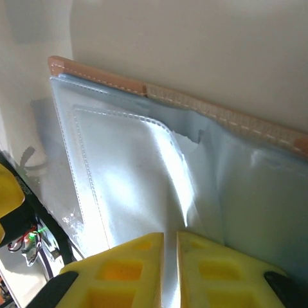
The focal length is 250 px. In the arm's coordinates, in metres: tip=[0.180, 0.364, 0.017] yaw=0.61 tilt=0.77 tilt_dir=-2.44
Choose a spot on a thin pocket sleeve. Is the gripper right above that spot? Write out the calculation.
Thin pocket sleeve: pixel (156, 174)
Spot straight below the gripper: (174, 241)
Offset right in the picture ~ -0.009 m
Offset up in the picture ~ 0.027 m
Picture right, in the arm's axes = (cos(yaw), sin(yaw)) = (cos(0.61), sin(0.61)) = (0.820, 0.573)
Picture up, in the arm's axes = (-sin(yaw), cos(yaw)) = (-0.573, 0.820)
Move = offset right * picture right + offset up * picture up = -0.009 * (0.820, 0.573) + 0.027 * (-0.573, 0.820) = (-0.023, 0.017) m
Target = tip + move = (0.180, 0.364) + (-0.023, 0.017) = (0.157, 0.381) m
Distance to move = sqrt((-0.023)**2 + 0.017**2) = 0.029 m
Lined up (within 0.02 m)? 0.029 >= 0.02, so no
